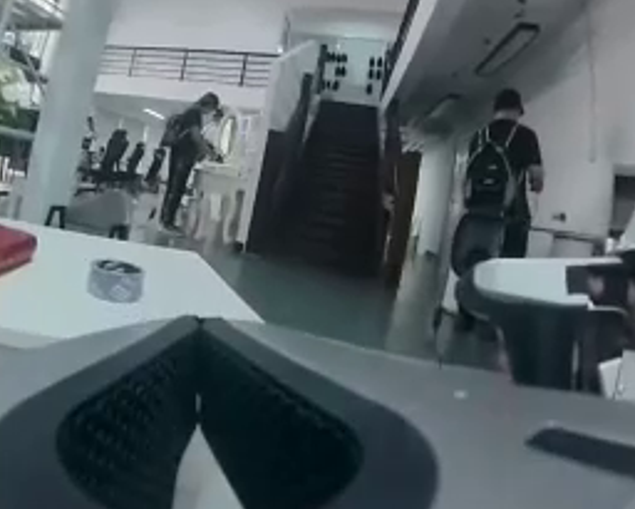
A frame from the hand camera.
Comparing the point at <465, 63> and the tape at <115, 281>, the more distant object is the point at <465, 63>.
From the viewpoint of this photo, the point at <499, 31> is 10.9 ft away.
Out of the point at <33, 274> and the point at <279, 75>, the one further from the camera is the point at <279, 75>.
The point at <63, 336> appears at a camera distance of 1.2 ft.
